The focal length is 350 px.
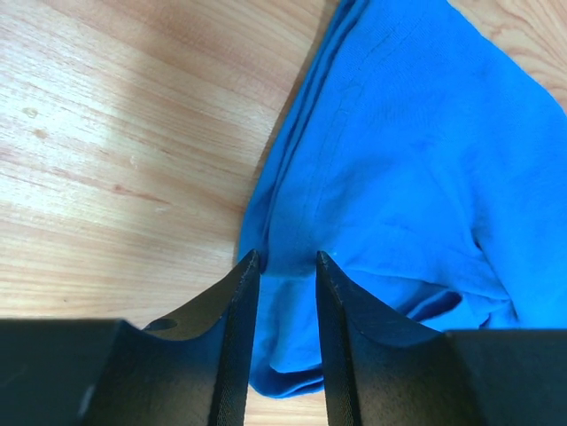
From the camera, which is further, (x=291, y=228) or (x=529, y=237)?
(x=529, y=237)

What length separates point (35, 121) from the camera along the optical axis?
0.110m

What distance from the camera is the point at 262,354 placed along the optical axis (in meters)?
0.178

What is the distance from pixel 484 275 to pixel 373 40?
148mm

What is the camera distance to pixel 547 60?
173 mm

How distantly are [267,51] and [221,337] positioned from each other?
3.99 inches

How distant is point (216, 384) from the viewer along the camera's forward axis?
6.2 cm

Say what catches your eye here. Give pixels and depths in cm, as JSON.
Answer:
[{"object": "blue cloth", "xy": [399, 160], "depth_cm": 15.7}]

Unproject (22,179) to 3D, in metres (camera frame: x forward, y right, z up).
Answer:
(0.116, -0.090, 0.012)

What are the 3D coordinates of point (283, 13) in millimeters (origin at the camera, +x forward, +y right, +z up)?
(121, -2, 71)

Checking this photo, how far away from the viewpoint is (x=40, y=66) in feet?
0.340

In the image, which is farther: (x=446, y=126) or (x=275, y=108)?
(x=446, y=126)

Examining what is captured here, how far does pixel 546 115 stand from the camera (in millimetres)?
171

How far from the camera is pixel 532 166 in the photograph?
7.02 inches

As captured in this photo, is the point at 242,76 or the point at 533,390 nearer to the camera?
the point at 533,390

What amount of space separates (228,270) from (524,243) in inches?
6.58

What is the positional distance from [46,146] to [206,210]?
2.34 inches

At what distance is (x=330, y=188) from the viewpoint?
0.151 m
